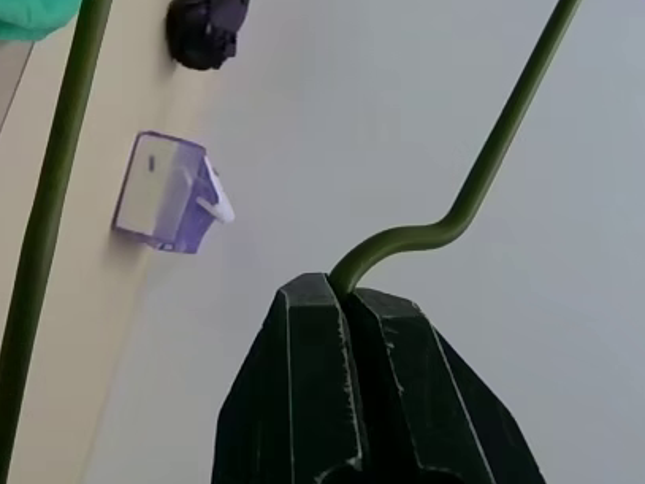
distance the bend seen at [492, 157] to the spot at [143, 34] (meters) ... 0.453
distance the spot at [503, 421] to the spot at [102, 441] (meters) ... 0.668
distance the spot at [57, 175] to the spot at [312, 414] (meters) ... 0.048
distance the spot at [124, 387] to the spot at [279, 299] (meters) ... 0.638
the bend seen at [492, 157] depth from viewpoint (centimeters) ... 11.0
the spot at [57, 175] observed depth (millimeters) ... 83
